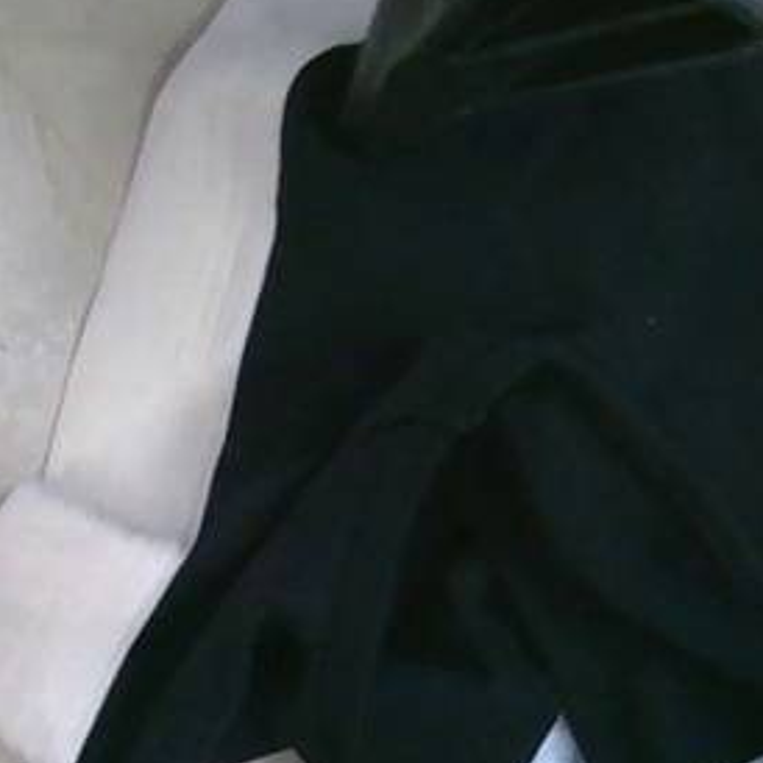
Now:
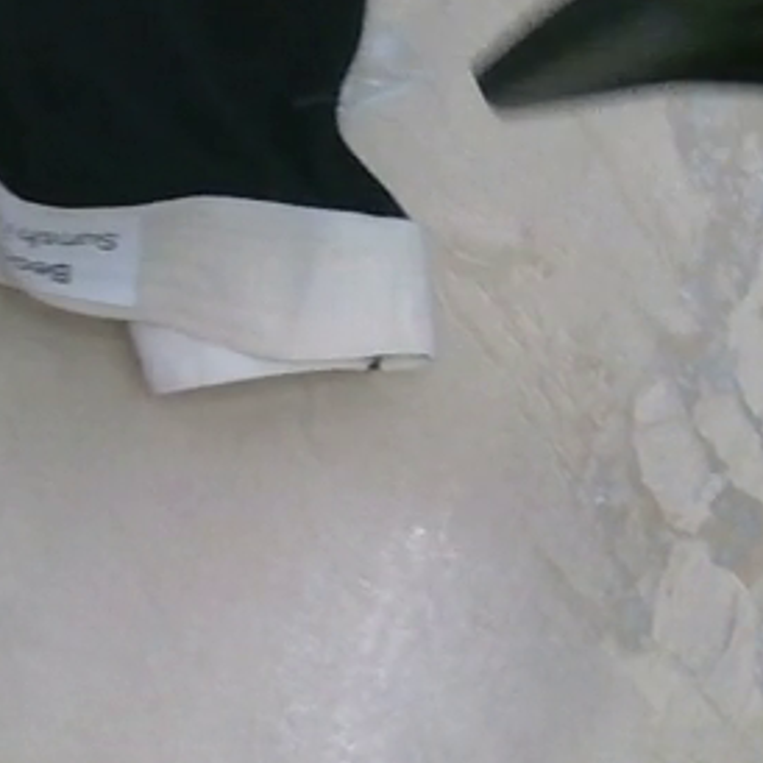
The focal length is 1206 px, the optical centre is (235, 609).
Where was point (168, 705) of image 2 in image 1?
hidden
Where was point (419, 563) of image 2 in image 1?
hidden
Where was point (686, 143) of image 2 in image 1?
out of view
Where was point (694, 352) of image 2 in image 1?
out of view
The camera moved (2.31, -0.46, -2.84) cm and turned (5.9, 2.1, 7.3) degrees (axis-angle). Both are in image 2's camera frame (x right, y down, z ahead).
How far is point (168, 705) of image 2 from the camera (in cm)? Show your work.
Match in image 1: hidden, so can't triangulate
Depth: about 29.8 cm
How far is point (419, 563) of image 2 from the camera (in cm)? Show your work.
Match in image 1: hidden, so can't triangulate
Depth: about 32.1 cm
